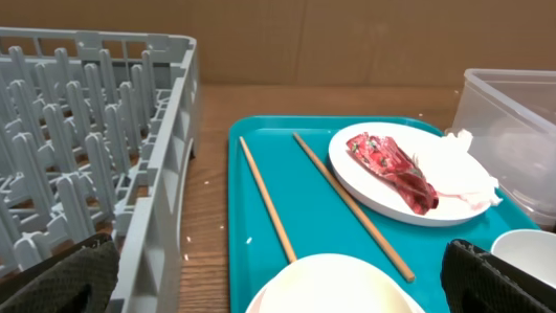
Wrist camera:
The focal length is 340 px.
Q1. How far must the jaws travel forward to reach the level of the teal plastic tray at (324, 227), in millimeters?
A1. 183 mm

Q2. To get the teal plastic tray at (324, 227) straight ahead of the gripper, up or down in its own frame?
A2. Down

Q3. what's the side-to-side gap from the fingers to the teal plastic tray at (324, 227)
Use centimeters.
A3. Right: 4.1 cm

